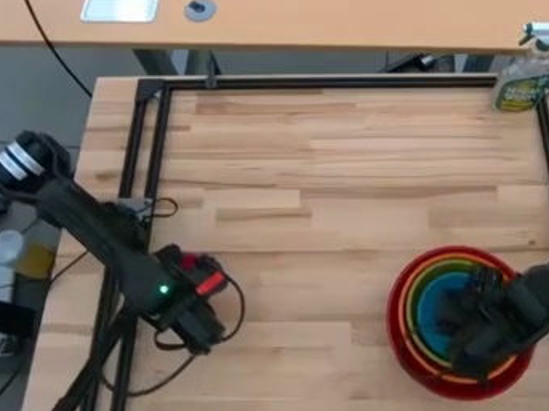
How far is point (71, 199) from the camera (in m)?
0.660
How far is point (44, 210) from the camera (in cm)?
64.4
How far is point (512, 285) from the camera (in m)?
0.652
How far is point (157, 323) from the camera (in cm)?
74.1
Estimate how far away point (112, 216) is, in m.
0.882
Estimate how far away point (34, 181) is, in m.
0.700
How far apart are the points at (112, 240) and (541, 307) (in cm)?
56.6
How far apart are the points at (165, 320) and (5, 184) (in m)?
0.282
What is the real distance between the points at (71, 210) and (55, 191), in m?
0.031
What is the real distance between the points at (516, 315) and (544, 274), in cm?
6.5
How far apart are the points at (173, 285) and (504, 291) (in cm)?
44.9
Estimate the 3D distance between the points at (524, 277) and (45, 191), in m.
0.622
